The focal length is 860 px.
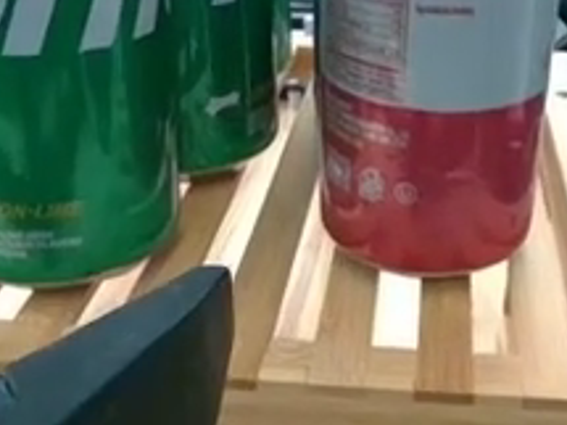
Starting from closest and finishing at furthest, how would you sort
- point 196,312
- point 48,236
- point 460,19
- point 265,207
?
point 196,312
point 460,19
point 48,236
point 265,207

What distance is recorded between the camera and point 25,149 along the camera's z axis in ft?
0.74

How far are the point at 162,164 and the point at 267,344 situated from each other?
0.196 feet

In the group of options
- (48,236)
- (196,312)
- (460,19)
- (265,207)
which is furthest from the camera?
(265,207)

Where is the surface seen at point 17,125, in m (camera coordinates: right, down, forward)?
(-0.064, -0.022, 0.222)

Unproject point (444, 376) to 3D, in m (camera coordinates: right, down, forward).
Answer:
(0.042, 0.042, 0.220)

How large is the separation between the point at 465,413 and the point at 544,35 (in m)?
0.10

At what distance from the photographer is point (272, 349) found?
0.764 ft

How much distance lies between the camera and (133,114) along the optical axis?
232 mm

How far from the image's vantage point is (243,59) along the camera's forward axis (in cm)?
28.8

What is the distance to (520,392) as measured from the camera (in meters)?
0.21

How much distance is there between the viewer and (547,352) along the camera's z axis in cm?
22.7

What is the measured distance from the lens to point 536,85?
0.743 feet

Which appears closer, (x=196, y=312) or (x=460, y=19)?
(x=196, y=312)

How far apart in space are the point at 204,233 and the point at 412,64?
0.10 meters

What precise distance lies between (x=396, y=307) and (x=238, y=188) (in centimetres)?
8.4

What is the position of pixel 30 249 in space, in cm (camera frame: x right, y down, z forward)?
(-6.5, 0.9, 24.1)

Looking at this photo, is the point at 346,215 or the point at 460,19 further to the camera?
the point at 346,215

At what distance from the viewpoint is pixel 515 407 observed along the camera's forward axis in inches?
8.41

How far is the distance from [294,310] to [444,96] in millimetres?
75

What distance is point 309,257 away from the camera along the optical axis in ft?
0.88
